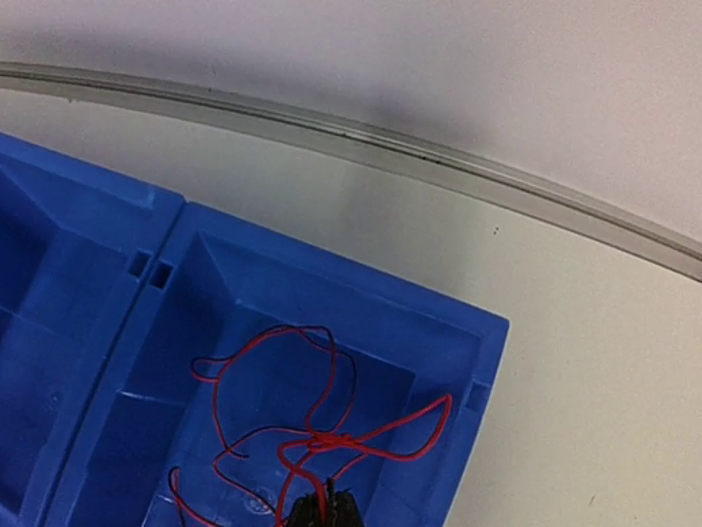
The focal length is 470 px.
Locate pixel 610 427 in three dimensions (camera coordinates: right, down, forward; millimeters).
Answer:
(191, 117, 291)

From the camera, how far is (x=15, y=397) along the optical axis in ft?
0.839

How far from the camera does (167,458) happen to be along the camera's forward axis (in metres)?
0.256

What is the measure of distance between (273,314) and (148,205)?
0.118m

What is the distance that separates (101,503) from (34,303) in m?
0.174

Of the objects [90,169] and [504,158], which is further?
[504,158]

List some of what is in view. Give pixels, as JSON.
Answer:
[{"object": "blue bin", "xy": [64, 209]}, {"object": "separate red cable", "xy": [326, 438]}]

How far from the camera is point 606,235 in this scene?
35.3 centimetres

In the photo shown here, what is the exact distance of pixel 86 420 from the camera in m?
0.162

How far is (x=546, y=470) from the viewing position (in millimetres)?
278

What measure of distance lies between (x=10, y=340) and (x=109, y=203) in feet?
0.532

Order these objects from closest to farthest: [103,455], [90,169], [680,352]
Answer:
[103,455] → [90,169] → [680,352]

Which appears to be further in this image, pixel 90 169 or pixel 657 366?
pixel 657 366

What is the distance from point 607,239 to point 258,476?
12.69 inches

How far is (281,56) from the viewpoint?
32.7 centimetres

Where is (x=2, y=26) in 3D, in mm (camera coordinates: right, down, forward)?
(-338, -238, 328)

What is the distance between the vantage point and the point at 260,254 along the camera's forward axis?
0.649ft

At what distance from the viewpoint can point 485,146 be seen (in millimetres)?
361
